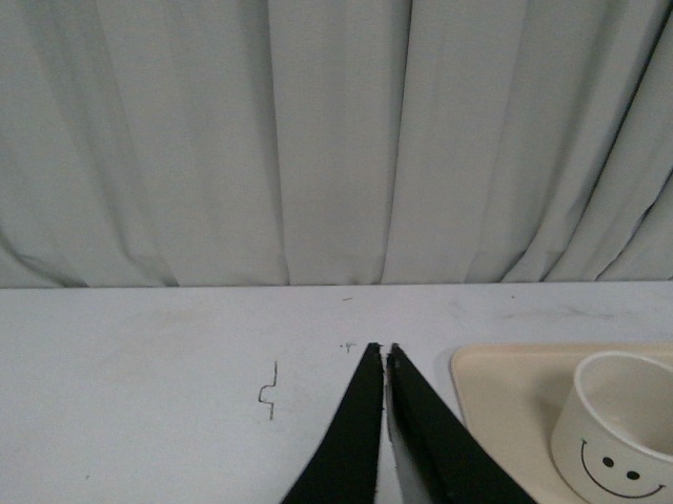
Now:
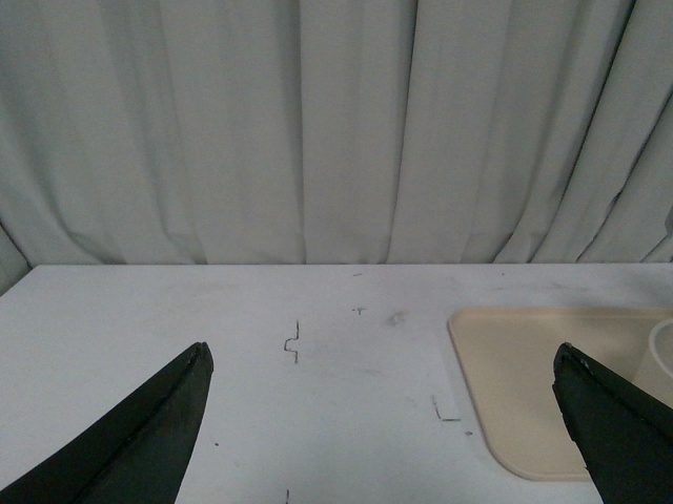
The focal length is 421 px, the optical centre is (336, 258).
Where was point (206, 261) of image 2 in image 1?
[177, 283]
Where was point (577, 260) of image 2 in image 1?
[598, 278]
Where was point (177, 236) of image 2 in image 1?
[140, 258]
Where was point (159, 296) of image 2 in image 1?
[120, 329]
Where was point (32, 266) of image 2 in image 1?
out of view
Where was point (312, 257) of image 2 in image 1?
[296, 279]
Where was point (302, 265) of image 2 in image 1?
[285, 287]
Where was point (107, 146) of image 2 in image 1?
[46, 160]
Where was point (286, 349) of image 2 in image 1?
[261, 400]
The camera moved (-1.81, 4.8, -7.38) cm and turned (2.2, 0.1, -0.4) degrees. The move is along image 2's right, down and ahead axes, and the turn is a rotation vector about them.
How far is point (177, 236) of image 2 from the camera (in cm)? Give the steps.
Match in image 1: (140, 258)
Lens distortion: small
With the camera's turn undone = (140, 258) rotated by (-2.2, -0.1, 0.4) degrees = (139, 273)
Disparity in x = 139 - 177 = -38 px
Pixels from centre = 139 - 336 = -197 px
Depth = (focal length * move right - pixels from centre * move ahead) / disparity = (421 * (-1.81) - (-197) * (-7.38)) / (-38) = (-762.01 - 1453.86) / (-38) = -2215.87 / (-38) = 58.3 cm
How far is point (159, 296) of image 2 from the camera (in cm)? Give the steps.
Match in image 1: (120, 329)
Lens distortion: small
With the camera's turn undone = (120, 329) rotated by (-2.2, -0.1, 0.4) degrees = (117, 344)
Disparity in y = 344 - 296 = 48 px
Pixels from centre = 344 - 258 = 86 px
Depth = (focal length * move down - pixels from centre * move ahead) / disparity = (421 * 4.8 - 86 * (-7.38)) / 48 = (2020.8 - (-634.68)) / 48 = 2655.48 / 48 = 55.3 cm
